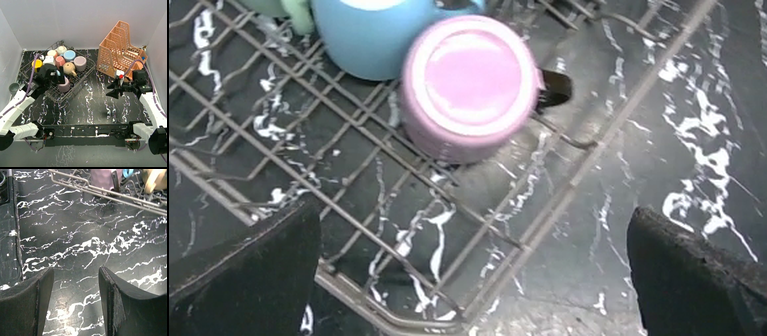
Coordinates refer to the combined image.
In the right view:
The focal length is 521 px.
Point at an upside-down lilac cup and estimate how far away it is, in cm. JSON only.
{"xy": [468, 84], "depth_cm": 31.1}
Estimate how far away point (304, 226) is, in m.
0.13
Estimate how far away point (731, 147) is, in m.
0.42
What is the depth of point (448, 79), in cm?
31.0
